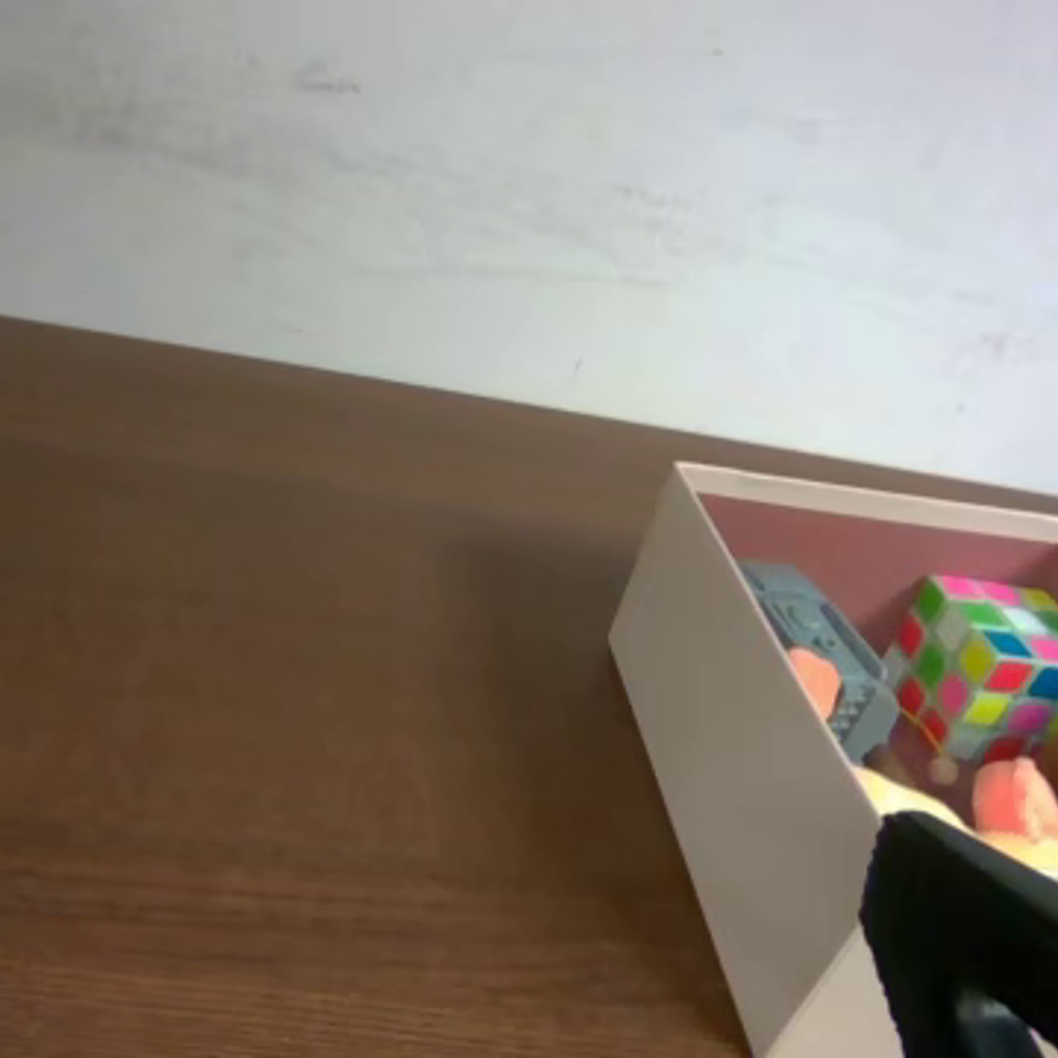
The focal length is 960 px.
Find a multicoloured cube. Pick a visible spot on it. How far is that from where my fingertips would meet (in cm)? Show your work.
Where the fingertips would meet: at (413, 869), depth ≈ 9.5 cm
Multicoloured cube: at (997, 671), depth ≈ 37.3 cm
Forward = object depth - fingertip depth = 37.3 - 9.5 = 27.8 cm
Right of the fingertips ≈ 22.7 cm
Down from the fingertips ≈ 2.1 cm
Total distance = sqrt(forward^2 + right^2 + down^2) = sqrt(27.8^2 + 22.7^2 + 2.1^2) = 36.0 cm
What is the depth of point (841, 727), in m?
0.310
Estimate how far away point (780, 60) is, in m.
0.529
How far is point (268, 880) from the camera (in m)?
0.288
